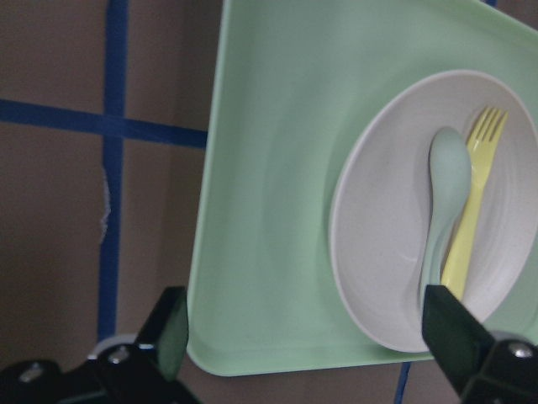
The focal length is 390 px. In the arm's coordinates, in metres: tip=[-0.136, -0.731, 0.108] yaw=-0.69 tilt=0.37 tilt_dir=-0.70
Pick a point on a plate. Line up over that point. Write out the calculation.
Plate: pixel (382, 201)
Where the gripper would land: (245, 235)
Gap right in the image ≈ 0.101 m
Gap up in the image ≈ 0.011 m
Image right, in the arm's axes = (cos(yaw), sin(yaw)) = (cos(-0.69), sin(-0.69)) = (0.771, -0.637)
Image up, in the arm's axes = (-sin(yaw), cos(yaw)) = (0.637, 0.771)
Move = gap right × image right + gap up × image up = 0.101 × (0.771, -0.637) + 0.011 × (0.637, 0.771) = (0.085, -0.056) m
New position = tip + move = (-0.136, -0.731) + (0.085, -0.056) = (-0.051, -0.787) m
Distance to move = √(0.085² + (-0.056)²) = 0.102 m
Lined up before the move (within 0.02 m)? 0.102 ≥ 0.02, so no
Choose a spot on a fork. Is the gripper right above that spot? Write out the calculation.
Fork: pixel (482, 142)
Where the gripper would land: (245, 235)
Gap right in the image ≈ 0.186 m
Gap up in the image ≈ 0.048 m
Image right, in the arm's axes = (cos(yaw), sin(yaw)) = (cos(-0.69), sin(-0.69)) = (0.771, -0.637)
Image up, in the arm's axes = (-sin(yaw), cos(yaw)) = (0.637, 0.771)
Move = gap right × image right + gap up × image up = 0.186 × (0.771, -0.637) + 0.048 × (0.637, 0.771) = (0.174, -0.081) m
New position = tip + move = (-0.136, -0.731) + (0.174, -0.081) = (0.038, -0.812) m
Distance to move = √(0.174² + (-0.081)²) = 0.192 m
Lined up (within 0.02 m)? 0.192 ≥ 0.02, so no
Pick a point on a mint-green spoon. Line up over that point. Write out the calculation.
Mint-green spoon: pixel (449, 155)
Where the gripper would land: (245, 235)
Gap right in the image ≈ 0.149 m
Gap up in the image ≈ 0.041 m
Image right, in the arm's axes = (cos(yaw), sin(yaw)) = (cos(-0.69), sin(-0.69)) = (0.771, -0.637)
Image up, in the arm's axes = (-sin(yaw), cos(yaw)) = (0.637, 0.771)
Move = gap right × image right + gap up × image up = 0.149 × (0.771, -0.637) + 0.041 × (0.637, 0.771) = (0.141, -0.063) m
New position = tip + move = (-0.136, -0.731) + (0.141, -0.063) = (0.005, -0.794) m
Distance to move = √(0.141² + (-0.063)²) = 0.154 m
Lined up before the move (within 0.02 m)? 0.154 ≥ 0.02, so no
